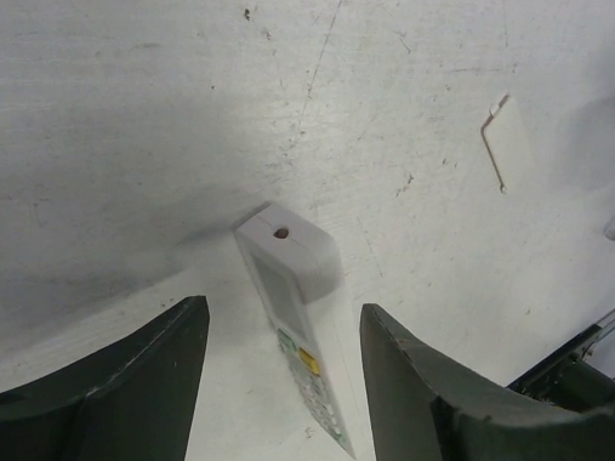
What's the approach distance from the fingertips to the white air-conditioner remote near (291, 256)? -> 0.014 m.
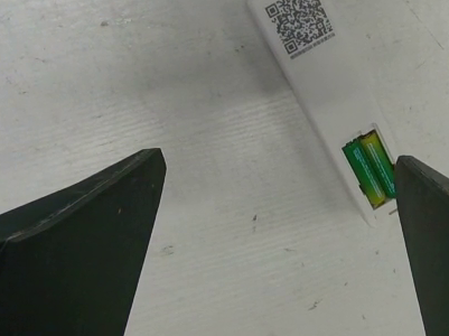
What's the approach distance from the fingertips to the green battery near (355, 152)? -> 0.054 m.
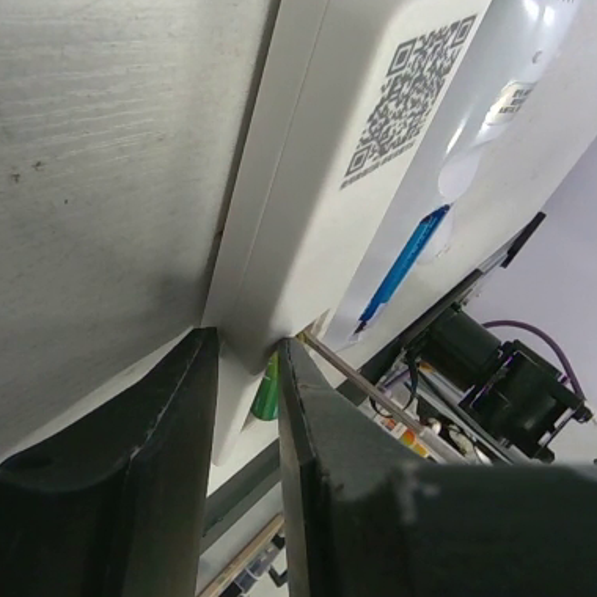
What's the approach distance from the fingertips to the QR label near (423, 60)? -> 0.009 m.
